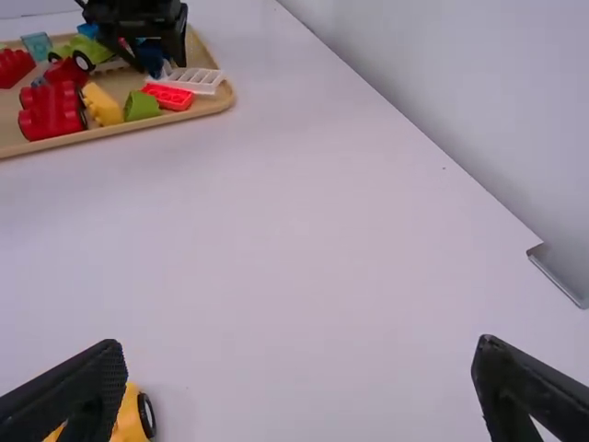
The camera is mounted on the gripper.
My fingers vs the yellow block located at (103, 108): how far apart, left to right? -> Approximately 218 millimetres left.
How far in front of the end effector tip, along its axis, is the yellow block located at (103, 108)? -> 349 millimetres or so.
